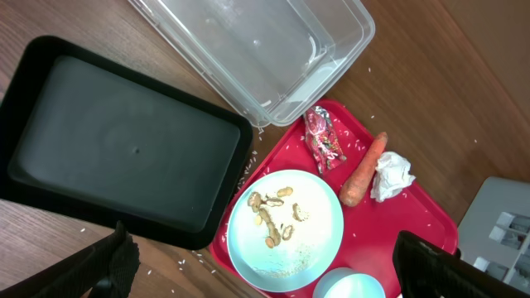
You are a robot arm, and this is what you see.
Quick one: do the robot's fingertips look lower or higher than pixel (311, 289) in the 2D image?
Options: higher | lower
higher
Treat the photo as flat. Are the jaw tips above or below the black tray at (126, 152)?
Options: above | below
below
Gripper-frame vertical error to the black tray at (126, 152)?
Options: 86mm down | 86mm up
86mm down
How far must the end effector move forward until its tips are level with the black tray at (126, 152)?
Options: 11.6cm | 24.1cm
24.1cm
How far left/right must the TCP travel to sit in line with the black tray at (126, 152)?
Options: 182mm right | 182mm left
182mm left
